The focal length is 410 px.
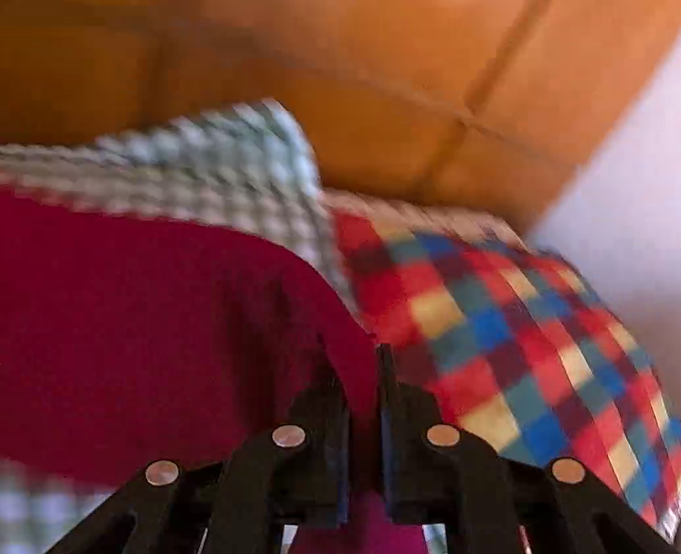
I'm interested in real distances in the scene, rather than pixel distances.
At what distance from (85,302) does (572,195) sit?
35.44 inches

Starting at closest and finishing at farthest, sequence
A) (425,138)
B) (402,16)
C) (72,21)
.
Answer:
(72,21) → (402,16) → (425,138)

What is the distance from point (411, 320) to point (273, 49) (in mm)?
336

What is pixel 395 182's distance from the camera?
636 millimetres

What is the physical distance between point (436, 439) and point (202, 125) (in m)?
0.413

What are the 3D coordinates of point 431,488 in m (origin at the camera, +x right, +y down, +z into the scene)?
(0.017, 0.040, 0.068)

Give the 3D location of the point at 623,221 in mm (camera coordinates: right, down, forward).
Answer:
(583, -108, 689)

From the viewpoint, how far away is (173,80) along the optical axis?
397mm

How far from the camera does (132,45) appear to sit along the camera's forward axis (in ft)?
1.133

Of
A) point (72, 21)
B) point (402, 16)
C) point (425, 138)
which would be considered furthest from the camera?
point (425, 138)

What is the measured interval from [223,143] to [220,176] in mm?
39

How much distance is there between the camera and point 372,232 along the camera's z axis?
1.375 ft

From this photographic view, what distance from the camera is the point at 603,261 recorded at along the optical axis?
73.0 cm

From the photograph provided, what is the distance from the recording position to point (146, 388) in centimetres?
15.6

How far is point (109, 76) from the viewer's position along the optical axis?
36.1 cm

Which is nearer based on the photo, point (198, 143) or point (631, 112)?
point (198, 143)

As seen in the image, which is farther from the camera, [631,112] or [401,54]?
[631,112]

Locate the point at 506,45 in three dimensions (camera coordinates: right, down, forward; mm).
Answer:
(240, -336, 486)

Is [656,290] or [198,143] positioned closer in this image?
[198,143]

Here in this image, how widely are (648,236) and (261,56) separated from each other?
2.513 feet

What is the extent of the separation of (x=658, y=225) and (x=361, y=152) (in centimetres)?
60.9

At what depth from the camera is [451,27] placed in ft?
1.471

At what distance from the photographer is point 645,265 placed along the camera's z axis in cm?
64.9
